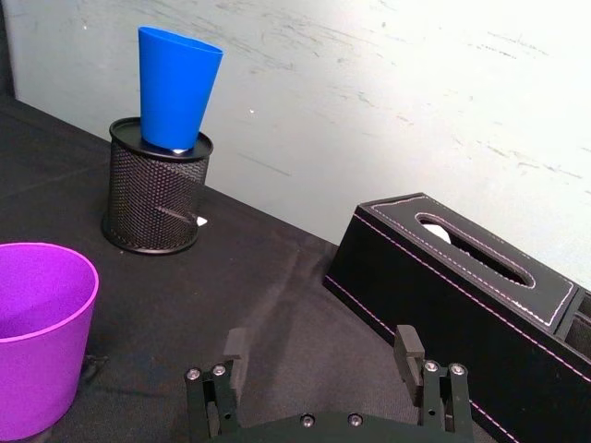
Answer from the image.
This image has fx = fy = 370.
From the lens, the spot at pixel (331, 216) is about 0.73 m away.
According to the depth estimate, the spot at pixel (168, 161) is 0.28 m from the camera.
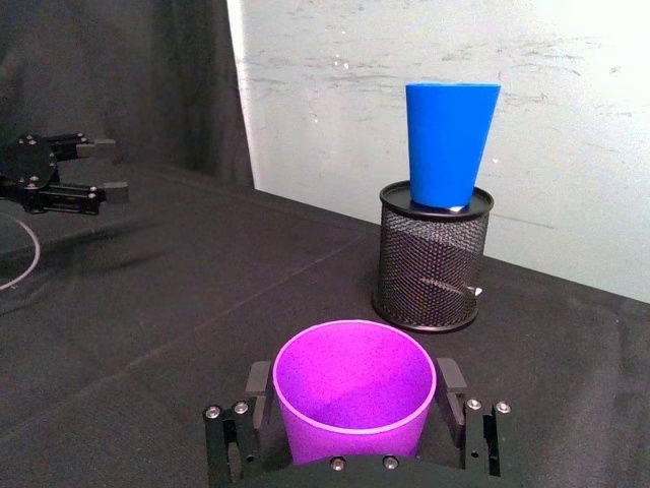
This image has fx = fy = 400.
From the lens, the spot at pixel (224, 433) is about 0.13 m away.
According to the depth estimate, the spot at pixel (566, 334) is 0.31 m from the camera.
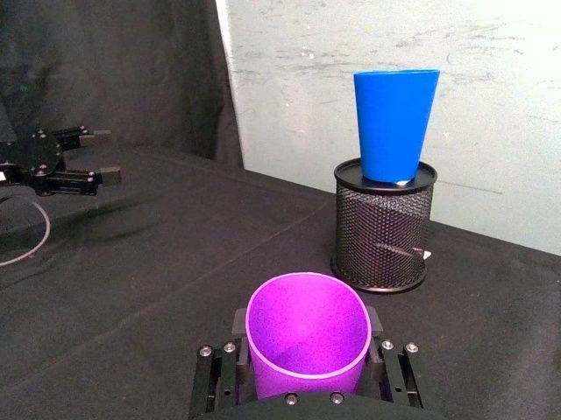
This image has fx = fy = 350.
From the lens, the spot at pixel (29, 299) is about 0.32 m away.
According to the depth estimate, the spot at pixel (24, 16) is 0.68 m from the camera.
